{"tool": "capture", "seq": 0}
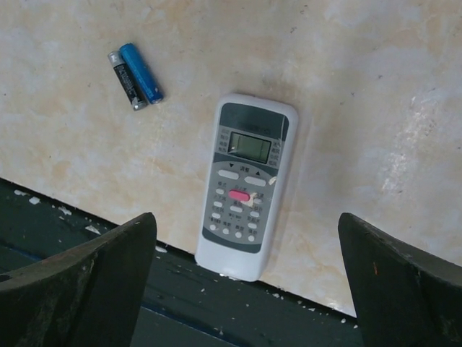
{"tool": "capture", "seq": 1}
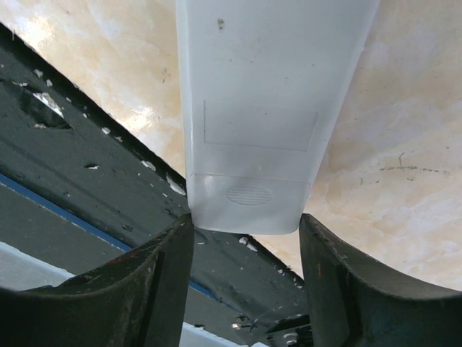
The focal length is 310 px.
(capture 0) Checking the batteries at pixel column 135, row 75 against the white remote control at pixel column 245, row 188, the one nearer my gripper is the white remote control.
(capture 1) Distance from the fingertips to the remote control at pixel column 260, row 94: seven centimetres.
